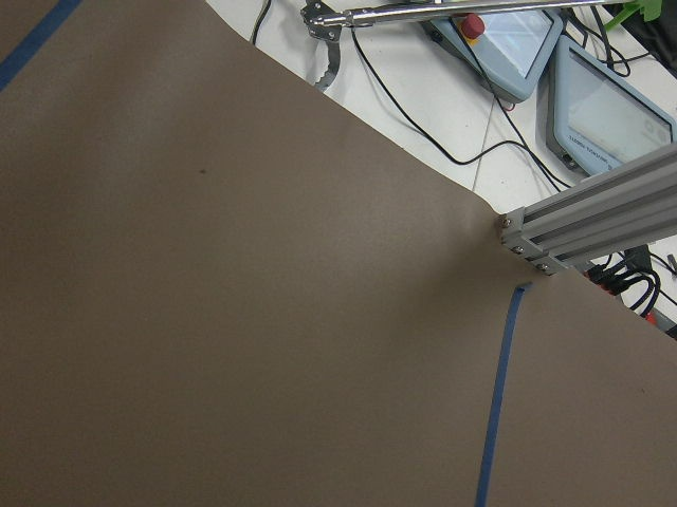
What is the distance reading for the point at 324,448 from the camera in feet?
1.001

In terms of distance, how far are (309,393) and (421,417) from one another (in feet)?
0.291

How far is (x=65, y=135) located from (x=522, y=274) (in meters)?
0.366

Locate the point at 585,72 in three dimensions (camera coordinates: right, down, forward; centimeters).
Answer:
(38.2, -28.6, 76.0)

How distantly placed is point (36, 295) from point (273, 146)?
17.6cm

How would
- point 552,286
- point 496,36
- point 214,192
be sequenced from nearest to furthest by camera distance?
point 214,192 < point 552,286 < point 496,36

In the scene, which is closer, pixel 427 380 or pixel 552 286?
pixel 427 380

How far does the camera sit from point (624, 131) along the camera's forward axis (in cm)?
76.6

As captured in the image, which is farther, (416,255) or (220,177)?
(416,255)

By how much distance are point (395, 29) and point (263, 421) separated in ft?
1.685

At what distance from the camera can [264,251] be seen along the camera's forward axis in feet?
1.063

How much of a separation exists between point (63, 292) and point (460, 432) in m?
0.277

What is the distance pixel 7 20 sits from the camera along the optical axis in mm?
285

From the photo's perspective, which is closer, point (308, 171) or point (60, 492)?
point (60, 492)

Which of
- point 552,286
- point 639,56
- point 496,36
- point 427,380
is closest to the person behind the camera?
point 427,380

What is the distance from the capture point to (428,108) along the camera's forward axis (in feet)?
1.985

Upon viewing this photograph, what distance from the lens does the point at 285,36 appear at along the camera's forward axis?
20.55 inches

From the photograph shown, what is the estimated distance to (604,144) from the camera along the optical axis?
0.726 metres

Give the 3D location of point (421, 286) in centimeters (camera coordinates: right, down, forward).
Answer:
(6.4, 2.3, 38.0)

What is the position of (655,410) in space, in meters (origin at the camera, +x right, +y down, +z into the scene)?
(0.312, 0.152, 0.483)

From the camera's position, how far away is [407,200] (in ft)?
1.309

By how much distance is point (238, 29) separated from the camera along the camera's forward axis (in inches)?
19.51

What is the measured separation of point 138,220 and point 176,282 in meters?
0.043
